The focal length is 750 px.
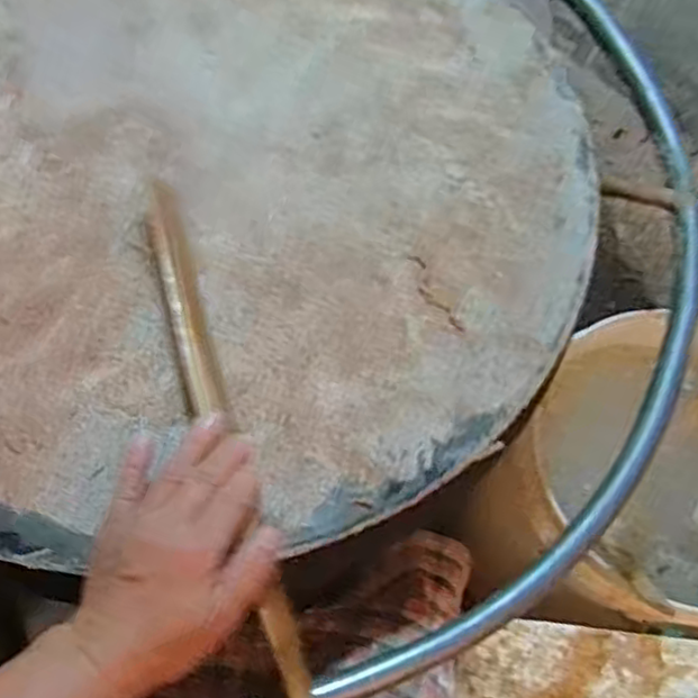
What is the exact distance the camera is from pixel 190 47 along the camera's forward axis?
60.8 centimetres

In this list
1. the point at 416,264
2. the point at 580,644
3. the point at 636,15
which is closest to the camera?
the point at 416,264

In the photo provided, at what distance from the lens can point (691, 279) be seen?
62.1 cm

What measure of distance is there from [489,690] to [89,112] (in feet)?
1.79

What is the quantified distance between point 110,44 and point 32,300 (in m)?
0.23

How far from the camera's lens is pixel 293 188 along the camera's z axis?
1.851ft

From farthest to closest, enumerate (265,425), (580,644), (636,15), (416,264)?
(636,15) → (580,644) → (416,264) → (265,425)

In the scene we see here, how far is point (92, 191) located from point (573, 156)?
35.6 centimetres

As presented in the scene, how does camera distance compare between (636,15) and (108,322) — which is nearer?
(108,322)

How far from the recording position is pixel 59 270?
50.3 centimetres

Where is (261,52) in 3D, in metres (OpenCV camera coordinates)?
(-0.075, -0.226, 0.618)

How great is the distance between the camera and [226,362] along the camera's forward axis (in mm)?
487

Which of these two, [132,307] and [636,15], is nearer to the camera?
[132,307]

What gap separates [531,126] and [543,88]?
0.04m

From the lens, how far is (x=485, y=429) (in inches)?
19.73

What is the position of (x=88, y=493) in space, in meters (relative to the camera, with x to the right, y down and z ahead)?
(-0.161, 0.089, 0.434)

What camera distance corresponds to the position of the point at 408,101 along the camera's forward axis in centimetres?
62.2

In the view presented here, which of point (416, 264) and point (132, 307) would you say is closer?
point (132, 307)

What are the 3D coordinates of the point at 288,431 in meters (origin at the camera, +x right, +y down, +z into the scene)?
(-0.041, 0.054, 0.475)

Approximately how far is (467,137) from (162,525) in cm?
38.3

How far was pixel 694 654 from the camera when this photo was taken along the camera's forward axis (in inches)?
25.84

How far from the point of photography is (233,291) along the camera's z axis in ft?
1.69

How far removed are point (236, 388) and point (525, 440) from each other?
13.01 inches
